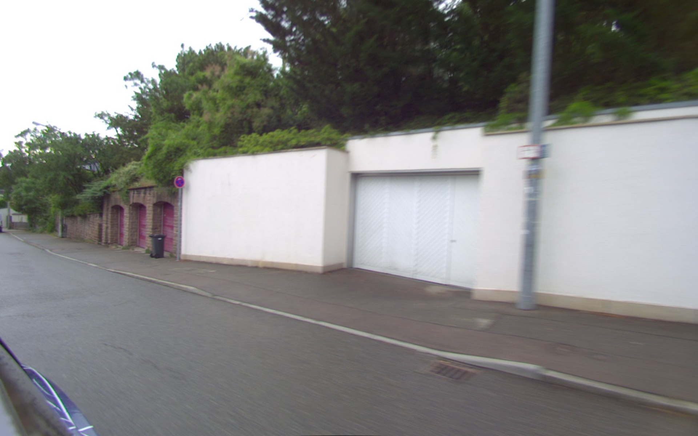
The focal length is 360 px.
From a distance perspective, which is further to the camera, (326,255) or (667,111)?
(326,255)

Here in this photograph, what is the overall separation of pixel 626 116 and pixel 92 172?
33295 mm

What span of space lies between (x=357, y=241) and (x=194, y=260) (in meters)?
6.67

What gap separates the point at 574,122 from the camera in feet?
19.8

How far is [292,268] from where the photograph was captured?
31.3ft

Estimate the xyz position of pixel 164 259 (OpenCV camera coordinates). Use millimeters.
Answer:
(-7343, 1691, 14900)

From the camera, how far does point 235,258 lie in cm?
1132

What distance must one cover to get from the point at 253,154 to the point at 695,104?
9724 millimetres

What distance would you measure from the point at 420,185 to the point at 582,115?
335 cm

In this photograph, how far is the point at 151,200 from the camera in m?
16.2

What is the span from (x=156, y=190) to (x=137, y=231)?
4.13m

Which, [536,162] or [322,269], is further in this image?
[322,269]

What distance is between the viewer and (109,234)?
2045 cm

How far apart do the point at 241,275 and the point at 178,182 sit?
5331 millimetres

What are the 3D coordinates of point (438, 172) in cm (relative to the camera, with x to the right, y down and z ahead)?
(211, -97, 805)

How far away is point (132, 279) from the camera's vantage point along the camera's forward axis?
10032mm

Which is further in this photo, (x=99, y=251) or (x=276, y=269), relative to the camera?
(x=99, y=251)

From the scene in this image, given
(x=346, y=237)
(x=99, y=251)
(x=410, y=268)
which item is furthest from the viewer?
(x=99, y=251)

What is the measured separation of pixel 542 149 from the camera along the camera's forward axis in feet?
17.9

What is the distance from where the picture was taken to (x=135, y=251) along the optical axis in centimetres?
1815

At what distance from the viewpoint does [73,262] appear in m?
14.8

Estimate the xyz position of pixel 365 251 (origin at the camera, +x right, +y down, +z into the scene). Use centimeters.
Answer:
(56, 89, 947)

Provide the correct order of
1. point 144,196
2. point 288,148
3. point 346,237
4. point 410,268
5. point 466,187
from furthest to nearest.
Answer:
1. point 144,196
2. point 288,148
3. point 346,237
4. point 410,268
5. point 466,187
